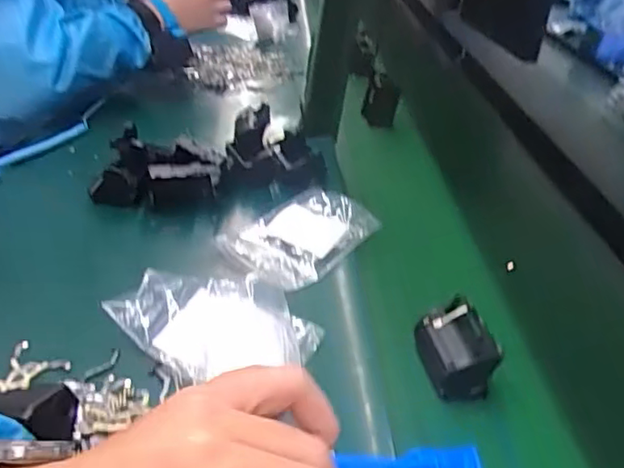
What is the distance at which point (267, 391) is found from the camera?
242mm

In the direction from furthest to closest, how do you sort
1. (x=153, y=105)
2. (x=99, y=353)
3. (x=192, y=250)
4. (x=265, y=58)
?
(x=265, y=58)
(x=153, y=105)
(x=192, y=250)
(x=99, y=353)

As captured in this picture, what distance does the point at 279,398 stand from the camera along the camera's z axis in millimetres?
244

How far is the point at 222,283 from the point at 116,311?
0.081m

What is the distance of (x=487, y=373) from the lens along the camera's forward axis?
0.442 metres

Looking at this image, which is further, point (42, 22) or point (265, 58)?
point (265, 58)

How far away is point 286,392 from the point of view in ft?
0.805

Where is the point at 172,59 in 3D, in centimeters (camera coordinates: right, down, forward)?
(-20.4, -25.5, 88.1)

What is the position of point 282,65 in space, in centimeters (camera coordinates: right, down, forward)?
(-4.8, -27.8, 100.4)

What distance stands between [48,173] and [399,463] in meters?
0.517

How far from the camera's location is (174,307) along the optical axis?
0.457 m

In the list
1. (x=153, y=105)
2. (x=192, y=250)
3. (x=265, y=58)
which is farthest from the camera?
(x=265, y=58)

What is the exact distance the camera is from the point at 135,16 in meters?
0.802

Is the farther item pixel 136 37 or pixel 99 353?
pixel 136 37

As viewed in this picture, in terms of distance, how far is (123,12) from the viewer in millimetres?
806

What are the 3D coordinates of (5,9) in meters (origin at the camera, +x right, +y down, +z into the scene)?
(-0.358, -0.262, 0.701)

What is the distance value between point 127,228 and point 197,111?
36.0cm

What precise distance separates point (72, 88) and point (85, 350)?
438 mm

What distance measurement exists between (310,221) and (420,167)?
0.908 ft

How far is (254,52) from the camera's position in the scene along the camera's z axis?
3.447 ft

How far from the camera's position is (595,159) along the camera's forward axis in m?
1.078

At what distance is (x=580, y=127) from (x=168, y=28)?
2.418 ft

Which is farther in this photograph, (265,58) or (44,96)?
(265,58)
